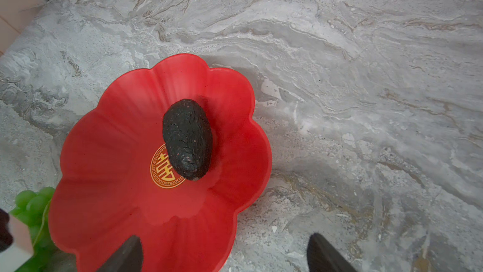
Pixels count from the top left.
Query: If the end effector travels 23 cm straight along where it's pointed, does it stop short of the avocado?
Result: No.
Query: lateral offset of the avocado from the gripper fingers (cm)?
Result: Left 3.3 cm.
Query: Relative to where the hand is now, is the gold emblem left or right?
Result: Left.
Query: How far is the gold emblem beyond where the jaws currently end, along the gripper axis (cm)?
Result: 15.4 cm.
